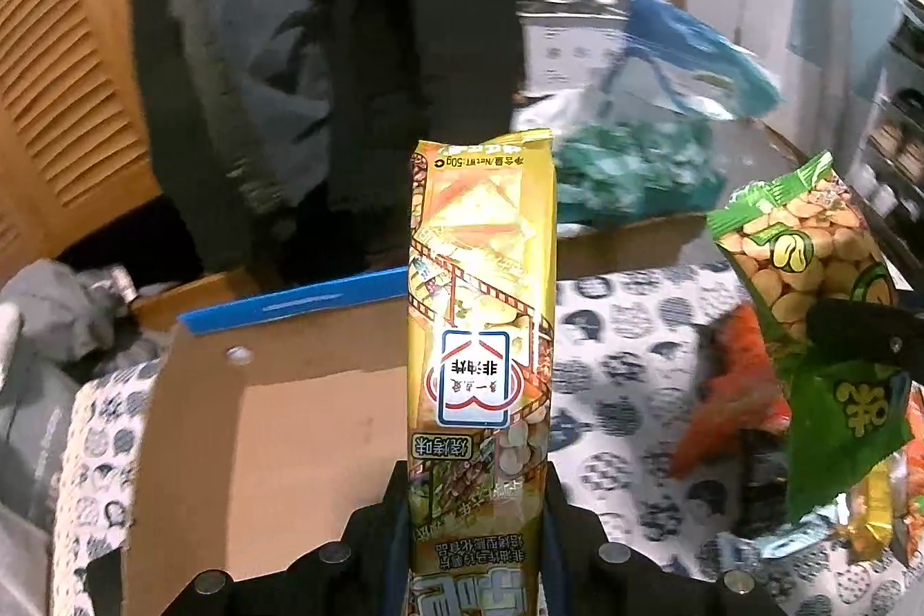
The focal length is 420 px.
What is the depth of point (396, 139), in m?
0.538
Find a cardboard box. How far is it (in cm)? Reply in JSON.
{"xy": [275, 416], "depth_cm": 34.8}
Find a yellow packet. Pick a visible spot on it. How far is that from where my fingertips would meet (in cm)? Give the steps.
Where the fingertips would meet: pixel (469, 473), depth ≈ 13.1 cm
Yellow packet: pixel (482, 260), depth ≈ 10.8 cm
Forward = object depth - fingertip depth = 10.8 - 13.1 = -2.3 cm
Right of the fingertips ≈ 0.3 cm
Down from the fingertips ≈ -6.1 cm
Straight-line distance = √(forward² + right² + down²) = √((-2.3)² + 0.3² + (-6.1)²) = 6.5 cm
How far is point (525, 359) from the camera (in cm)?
10.4
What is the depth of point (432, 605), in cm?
9.5
